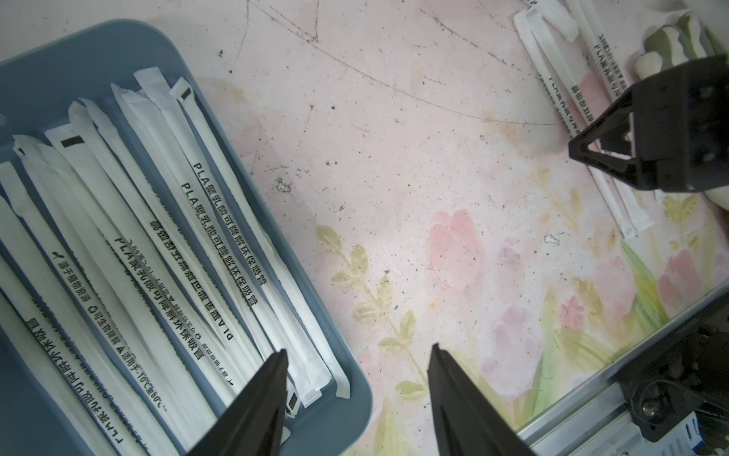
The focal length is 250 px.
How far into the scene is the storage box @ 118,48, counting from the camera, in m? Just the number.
0.149
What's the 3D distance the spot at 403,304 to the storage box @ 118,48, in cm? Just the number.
24.5
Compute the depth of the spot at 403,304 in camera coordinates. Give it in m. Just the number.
0.209
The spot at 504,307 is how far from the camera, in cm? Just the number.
22.7
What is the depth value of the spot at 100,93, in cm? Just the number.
16.3
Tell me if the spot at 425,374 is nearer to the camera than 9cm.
no
